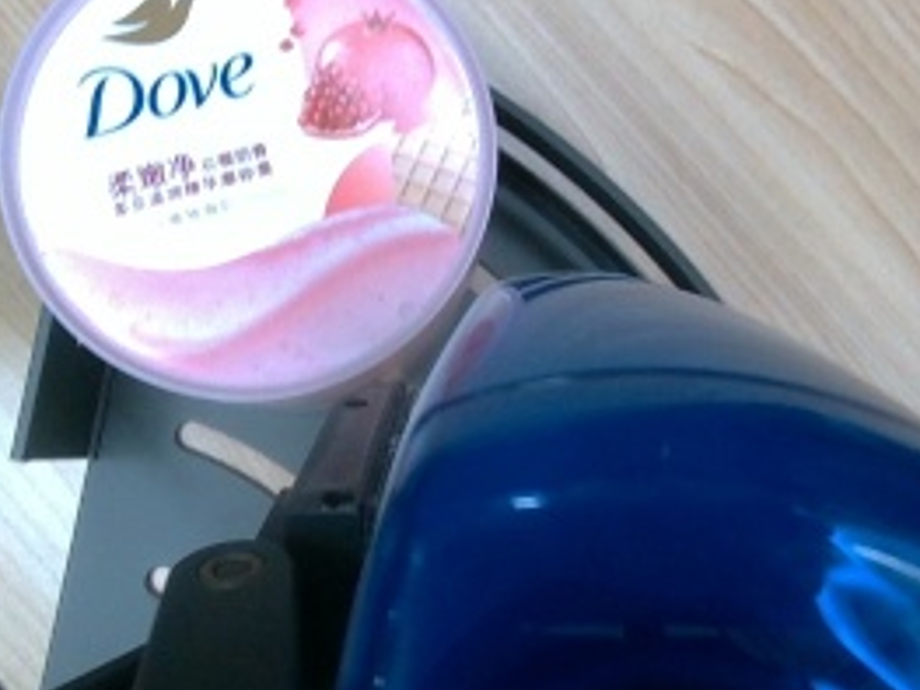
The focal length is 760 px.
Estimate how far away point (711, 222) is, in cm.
22.2
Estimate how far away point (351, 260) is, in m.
0.146
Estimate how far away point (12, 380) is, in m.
0.214
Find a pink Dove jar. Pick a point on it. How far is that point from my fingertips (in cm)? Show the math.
Where the fingertips would meet: pixel (524, 456), depth ~ 11.2 cm
Pink Dove jar: pixel (246, 138), depth ~ 14.6 cm
Ahead = object depth - fingertip depth = 14.6 - 11.2 = 3.4 cm
Right of the fingertips ~ -5.1 cm
Down from the fingertips ~ -5.9 cm
Distance = sqrt(ahead**2 + right**2 + down**2) = sqrt(3.4**2 + (-5.1)**2 + (-5.9)**2) = 8.5 cm
